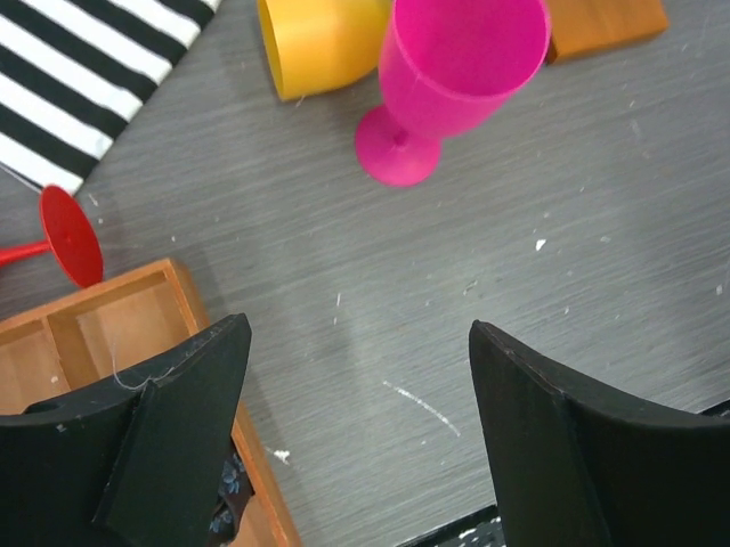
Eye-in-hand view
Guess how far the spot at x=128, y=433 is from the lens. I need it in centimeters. 7.3 centimeters.
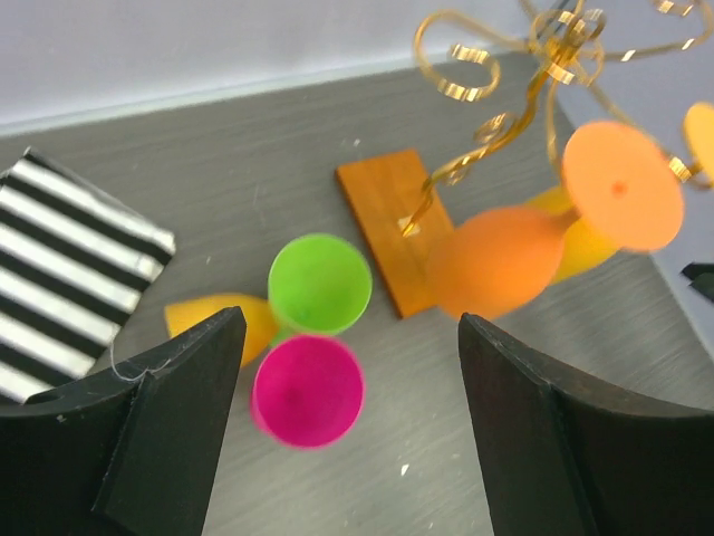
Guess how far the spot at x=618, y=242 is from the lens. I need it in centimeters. 21.5 centimeters.
